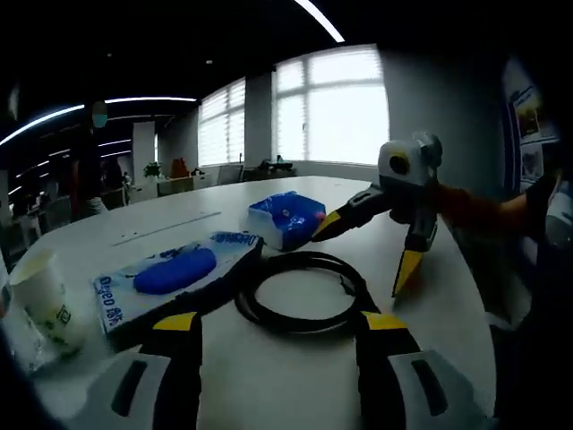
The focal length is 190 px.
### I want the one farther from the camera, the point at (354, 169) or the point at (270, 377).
The point at (354, 169)

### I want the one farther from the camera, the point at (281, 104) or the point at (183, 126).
The point at (183, 126)

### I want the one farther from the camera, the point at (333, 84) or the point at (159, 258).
The point at (333, 84)

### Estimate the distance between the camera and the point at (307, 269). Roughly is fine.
0.2 m

